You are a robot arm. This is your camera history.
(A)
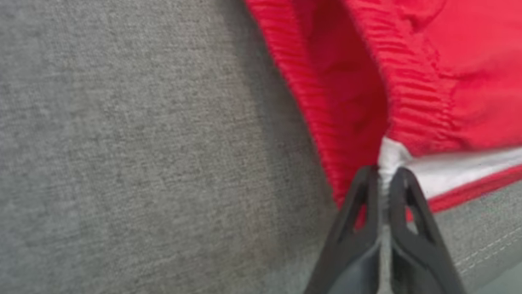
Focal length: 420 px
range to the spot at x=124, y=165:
13 centimeters
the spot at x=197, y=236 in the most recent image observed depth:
13 centimeters
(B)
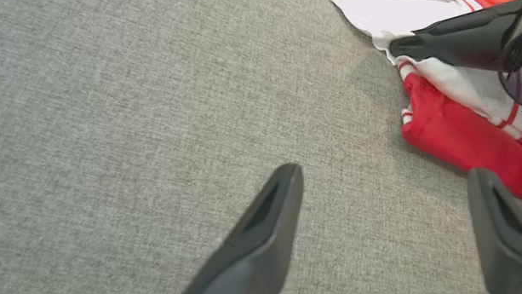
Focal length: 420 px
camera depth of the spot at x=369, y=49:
24 centimeters
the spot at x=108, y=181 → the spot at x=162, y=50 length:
7 centimeters
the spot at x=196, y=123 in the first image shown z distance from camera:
14 centimeters
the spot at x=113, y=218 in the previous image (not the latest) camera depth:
12 centimeters
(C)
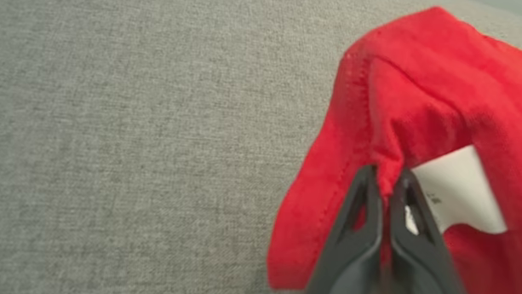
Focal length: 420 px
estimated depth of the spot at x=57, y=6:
22 centimeters
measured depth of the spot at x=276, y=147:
18 centimeters
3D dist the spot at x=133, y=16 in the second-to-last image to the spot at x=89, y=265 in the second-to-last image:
11 centimeters
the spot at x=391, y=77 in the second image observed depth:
23 centimeters
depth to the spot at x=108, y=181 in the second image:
17 centimeters
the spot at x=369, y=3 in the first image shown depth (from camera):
14 centimeters
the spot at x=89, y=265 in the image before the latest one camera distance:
15 centimeters
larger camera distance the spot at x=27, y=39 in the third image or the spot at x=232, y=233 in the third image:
the spot at x=27, y=39 in the third image
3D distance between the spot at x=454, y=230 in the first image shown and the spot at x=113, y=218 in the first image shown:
13 centimeters
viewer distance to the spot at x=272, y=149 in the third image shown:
18 centimeters
